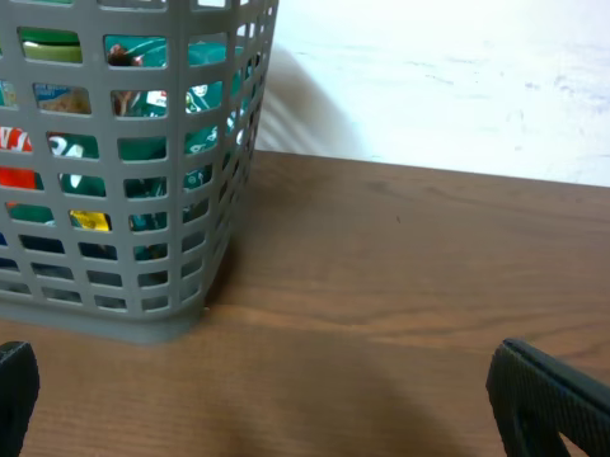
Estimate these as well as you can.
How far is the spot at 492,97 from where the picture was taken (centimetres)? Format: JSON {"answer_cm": 57.2}
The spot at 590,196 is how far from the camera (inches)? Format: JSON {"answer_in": 23.9}
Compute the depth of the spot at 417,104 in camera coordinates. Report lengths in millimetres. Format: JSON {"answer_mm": 581}
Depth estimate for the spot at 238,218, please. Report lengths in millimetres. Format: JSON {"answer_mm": 455}
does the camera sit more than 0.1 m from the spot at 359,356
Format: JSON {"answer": true}
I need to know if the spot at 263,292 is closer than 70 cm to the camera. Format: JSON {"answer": true}
